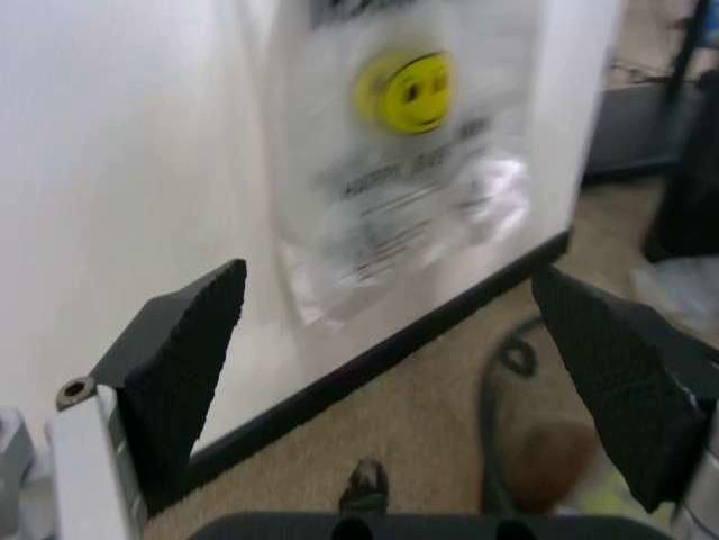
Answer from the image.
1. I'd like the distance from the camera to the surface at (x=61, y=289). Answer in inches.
About 13.3 inches
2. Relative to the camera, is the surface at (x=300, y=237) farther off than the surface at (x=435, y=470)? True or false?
False
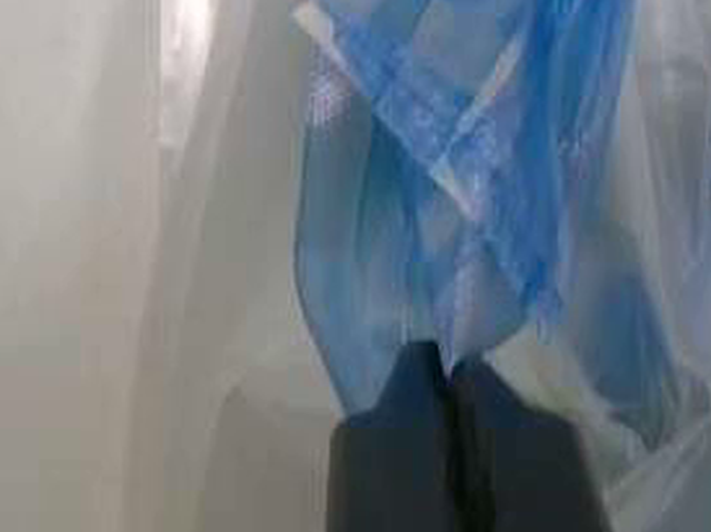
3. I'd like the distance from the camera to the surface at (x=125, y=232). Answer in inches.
About 10.8 inches
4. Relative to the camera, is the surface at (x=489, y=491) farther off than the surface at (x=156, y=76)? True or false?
False
